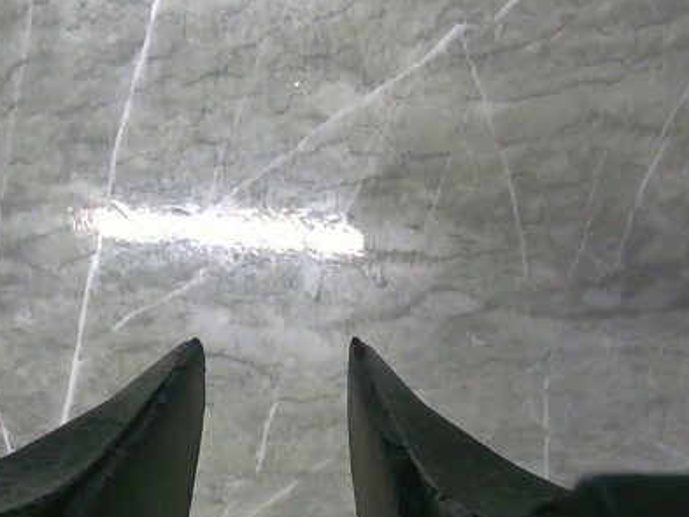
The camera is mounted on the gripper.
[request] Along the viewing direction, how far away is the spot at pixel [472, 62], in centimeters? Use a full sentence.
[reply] The depth of the spot at pixel [472, 62] is 18.0 cm.
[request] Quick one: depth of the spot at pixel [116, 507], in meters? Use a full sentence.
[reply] The spot at pixel [116, 507] is at a depth of 0.079 m.
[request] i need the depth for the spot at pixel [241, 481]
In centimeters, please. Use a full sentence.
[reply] Relative to the camera, the spot at pixel [241, 481] sits at a depth of 24.2 cm.
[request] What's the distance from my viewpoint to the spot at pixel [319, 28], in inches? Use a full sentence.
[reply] The estimated depth of the spot at pixel [319, 28] from the camera is 7.4 in.
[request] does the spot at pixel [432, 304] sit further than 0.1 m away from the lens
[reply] yes
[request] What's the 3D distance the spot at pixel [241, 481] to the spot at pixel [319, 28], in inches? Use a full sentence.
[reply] The spot at pixel [241, 481] and the spot at pixel [319, 28] are 6.1 in apart.
